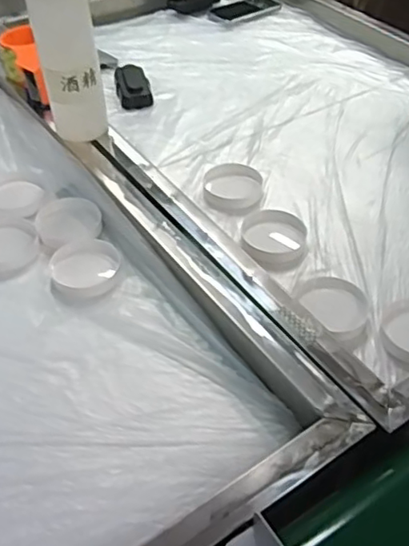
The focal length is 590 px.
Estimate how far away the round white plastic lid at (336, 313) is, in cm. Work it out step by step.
Endpoints: (306, 280), (364, 333)
True size ≈ 8.4 cm
Size in the image = √((364 - 306)² + (333 - 280)²) = 79 px
Depth = focal length · true size / size in the image = 590 · 8.4 / 79 = 62.7 cm
